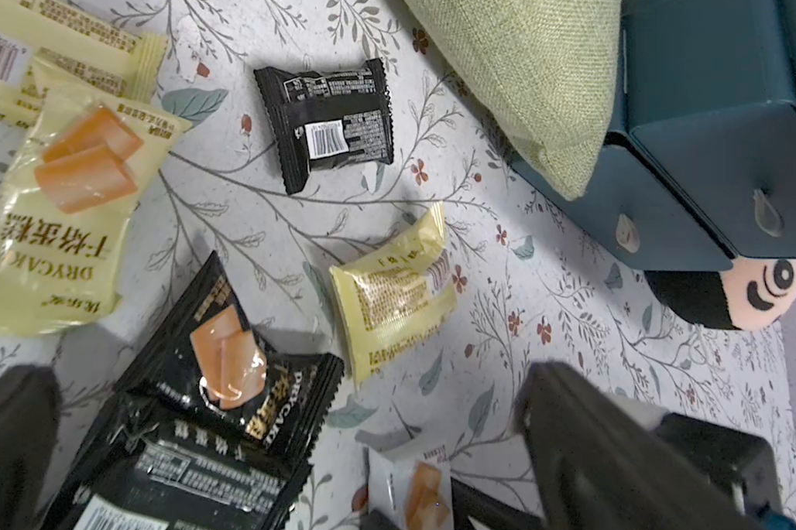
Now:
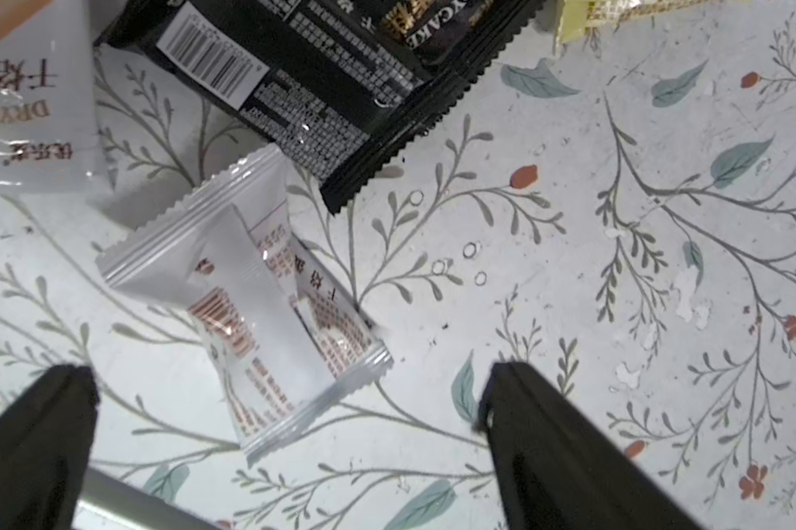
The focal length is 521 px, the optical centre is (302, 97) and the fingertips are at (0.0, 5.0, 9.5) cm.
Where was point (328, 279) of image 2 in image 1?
out of view
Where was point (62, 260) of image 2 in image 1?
out of view
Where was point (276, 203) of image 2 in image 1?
out of view
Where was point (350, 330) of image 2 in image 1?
out of view
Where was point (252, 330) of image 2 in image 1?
out of view
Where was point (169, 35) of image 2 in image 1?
out of view
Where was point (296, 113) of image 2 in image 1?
out of view
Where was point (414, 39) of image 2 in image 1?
[268, 439]
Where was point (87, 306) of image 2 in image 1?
out of view
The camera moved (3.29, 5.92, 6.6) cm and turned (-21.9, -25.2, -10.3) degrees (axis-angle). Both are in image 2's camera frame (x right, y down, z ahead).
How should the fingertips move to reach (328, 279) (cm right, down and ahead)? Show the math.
Match in image 1: out of view, so can't triangulate
Depth by eye ≈ 16.6 cm
Right of the camera ≈ 0.8 cm
Down from the camera ≈ 5.4 cm
From the fingertips = (right, down, depth) − fingertips = (0.8, 5.4, 16.6) − (0.0, 5.0, 9.5) = (0.8, 0.4, 7.1) cm
Between the fingers? no
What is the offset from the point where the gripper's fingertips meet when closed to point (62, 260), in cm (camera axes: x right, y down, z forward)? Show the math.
Match in image 1: out of view, so can't triangulate
Depth by eye ≈ 14.9 cm
Right of the camera ≈ -6.8 cm
Down from the camera ≈ 4.4 cm
From the fingertips = (right, down, depth) − fingertips = (-6.8, 4.4, 14.9) − (0.0, 5.0, 9.5) = (-6.8, -0.6, 5.4) cm
Between the fingers? no
